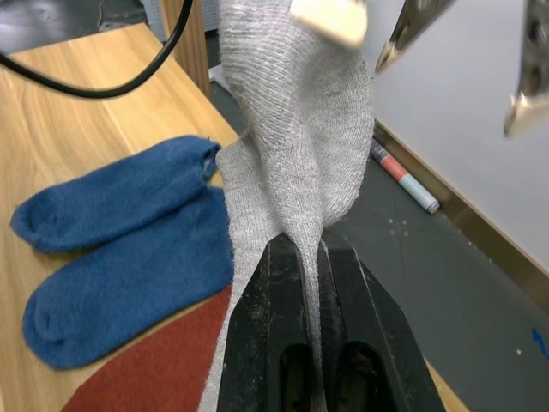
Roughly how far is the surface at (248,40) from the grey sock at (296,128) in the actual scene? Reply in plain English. Going straight from the surface at (248,40) to the grey sock at (296,128) covers 26 millimeters.
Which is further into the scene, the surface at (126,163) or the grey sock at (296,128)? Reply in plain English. Between the surface at (126,163) and the grey sock at (296,128), the more distant from the lens is the surface at (126,163).
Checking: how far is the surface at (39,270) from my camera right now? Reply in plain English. The estimated depth of the surface at (39,270) from the camera is 243 millimeters.
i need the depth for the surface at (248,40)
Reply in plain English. The surface at (248,40) sits 88 millimeters from the camera.
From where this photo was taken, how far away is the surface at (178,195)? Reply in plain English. The range from the camera to the surface at (178,195) is 273 millimeters.
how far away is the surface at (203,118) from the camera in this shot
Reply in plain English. From the lens, the surface at (203,118) is about 355 millimeters away.
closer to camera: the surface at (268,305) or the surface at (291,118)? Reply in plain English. From the camera's viewpoint, the closer of the surface at (268,305) and the surface at (291,118) is the surface at (268,305).
